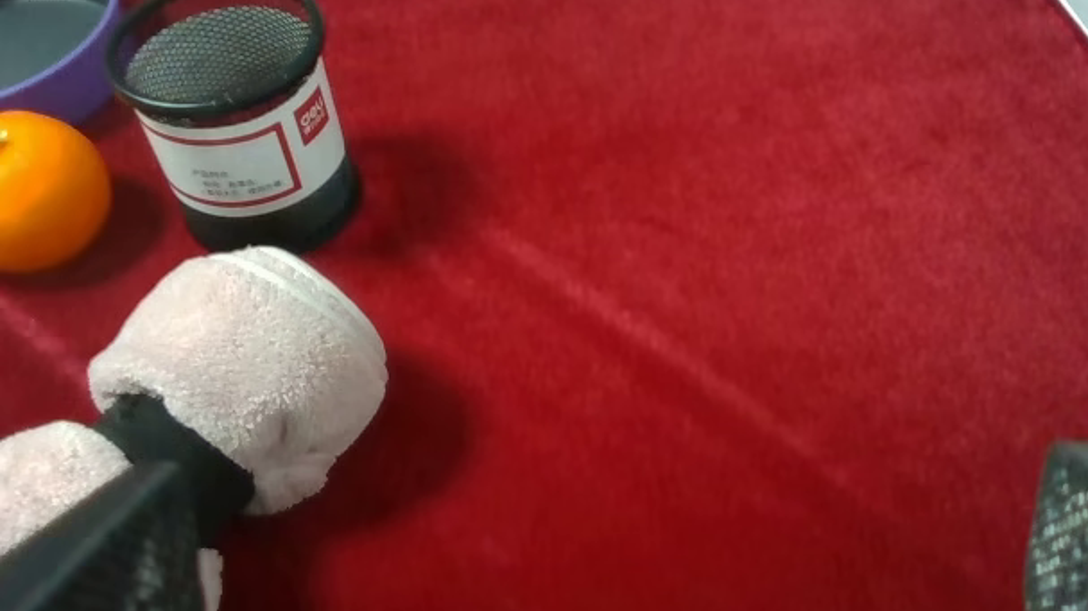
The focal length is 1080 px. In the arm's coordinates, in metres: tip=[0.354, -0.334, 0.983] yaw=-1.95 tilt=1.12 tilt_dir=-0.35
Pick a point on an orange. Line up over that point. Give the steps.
Orange: at (54, 171)
Going straight down, the gripper lands: below the image
Gap right in the image ≈ -0.237 m
Gap up in the image ≈ 0.284 m
Image right, in the arm's axes = (cos(yaw), sin(yaw)) = (cos(-1.95), sin(-1.95)) = (-0.370, -0.929)
Image up, in the arm's axes = (-sin(yaw), cos(yaw)) = (0.929, -0.370)
Move = gap right × image right + gap up × image up = -0.237 × (-0.370, -0.929) + 0.284 × (0.929, -0.370) = (0.352, 0.115) m
New position = tip + move = (0.354, -0.334) + (0.352, 0.115) = (0.706, -0.219) m
Distance to move = √(0.352² + 0.115²) = 0.370 m
Lined up to begin with (within 0.02 m)? 0.370 ≥ 0.02, so no
